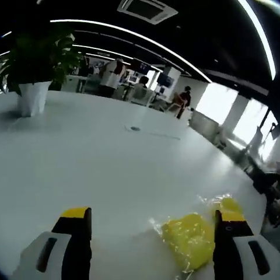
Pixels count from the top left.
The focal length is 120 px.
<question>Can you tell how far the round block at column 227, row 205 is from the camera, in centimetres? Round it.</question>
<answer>20 cm</answer>
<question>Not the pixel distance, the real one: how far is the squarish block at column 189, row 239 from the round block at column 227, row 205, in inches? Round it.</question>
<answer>6 in</answer>
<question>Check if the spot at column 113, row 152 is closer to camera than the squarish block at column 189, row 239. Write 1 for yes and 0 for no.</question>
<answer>0</answer>
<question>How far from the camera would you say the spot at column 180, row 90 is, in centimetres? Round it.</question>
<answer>631 cm</answer>
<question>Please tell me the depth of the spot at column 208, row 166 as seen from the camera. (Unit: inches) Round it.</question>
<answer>18 in</answer>
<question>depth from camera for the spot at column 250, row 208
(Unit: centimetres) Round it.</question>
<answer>26 cm</answer>
